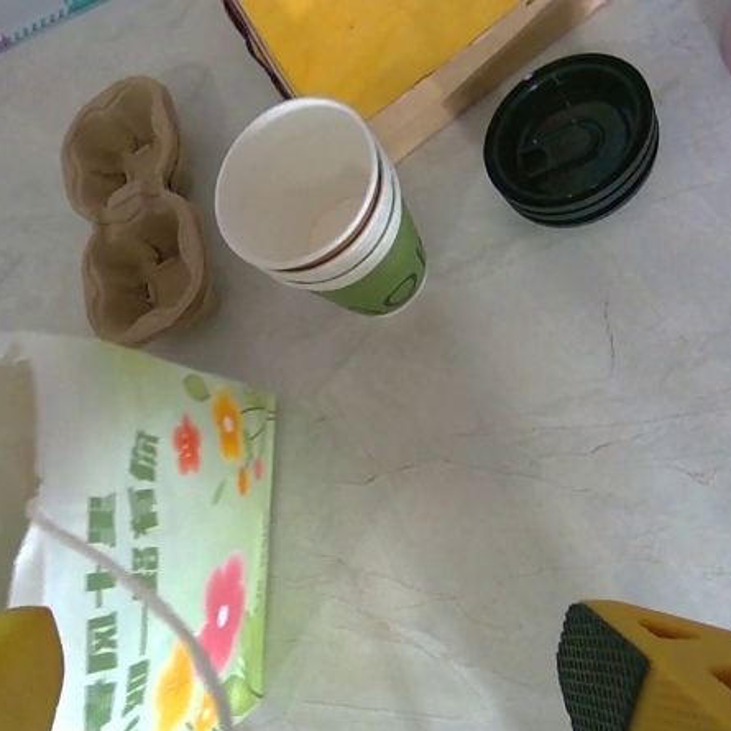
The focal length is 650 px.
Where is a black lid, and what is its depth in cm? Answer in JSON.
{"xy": [574, 135], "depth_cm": 37.1}
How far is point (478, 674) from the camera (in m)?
0.378
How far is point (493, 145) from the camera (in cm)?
38.1
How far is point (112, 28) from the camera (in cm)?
60.0
